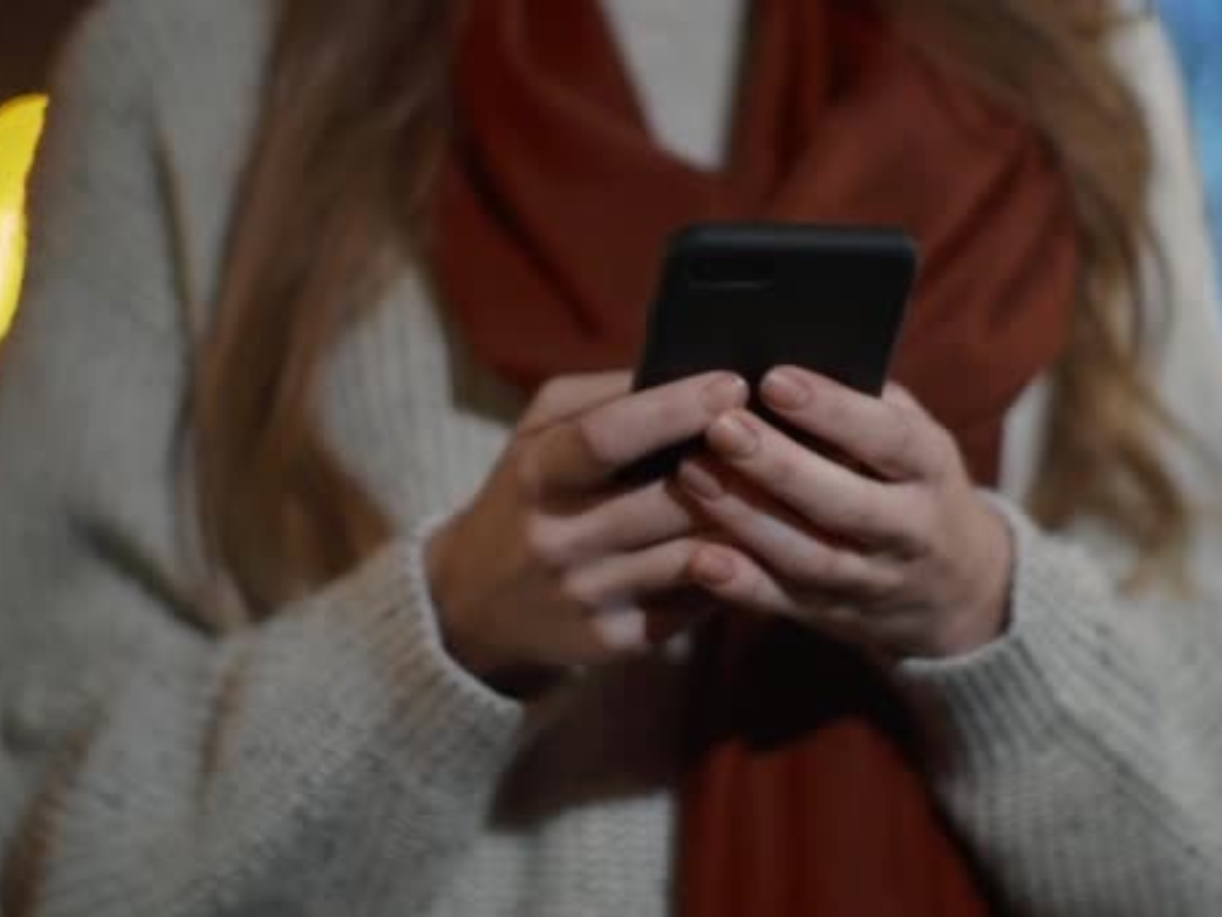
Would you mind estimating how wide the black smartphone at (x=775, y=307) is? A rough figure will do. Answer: Approximately 7 centimeters.
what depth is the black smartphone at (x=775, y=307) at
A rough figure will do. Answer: Approximately 87 centimeters.
